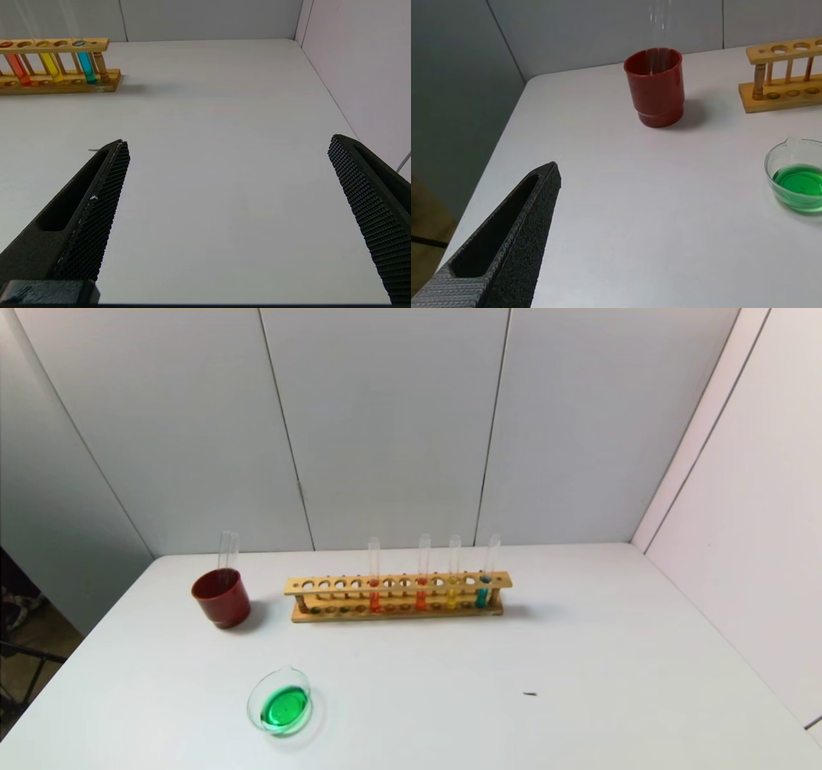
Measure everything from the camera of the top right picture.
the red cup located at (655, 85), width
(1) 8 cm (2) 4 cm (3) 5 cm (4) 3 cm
1
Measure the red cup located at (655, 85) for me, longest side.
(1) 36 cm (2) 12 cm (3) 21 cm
2
